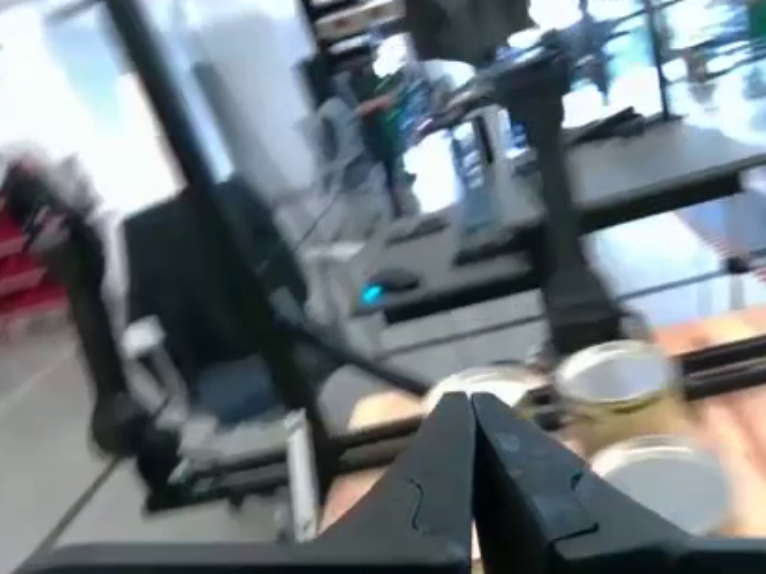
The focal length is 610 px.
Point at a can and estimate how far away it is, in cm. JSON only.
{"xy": [617, 390], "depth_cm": 36.5}
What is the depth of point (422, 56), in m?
0.359
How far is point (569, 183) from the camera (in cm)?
66.8
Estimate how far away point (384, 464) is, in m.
0.785
